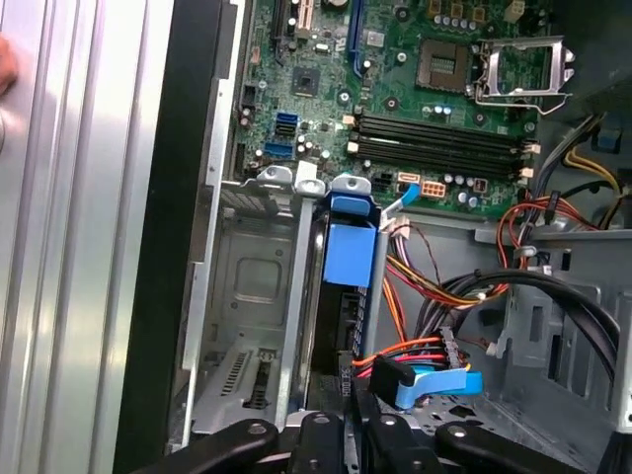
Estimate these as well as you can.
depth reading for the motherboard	31.7 centimeters
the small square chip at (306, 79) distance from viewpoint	31.3 centimeters
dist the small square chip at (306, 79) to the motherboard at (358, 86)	4.3 centimeters
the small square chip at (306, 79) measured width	2.1 centimeters
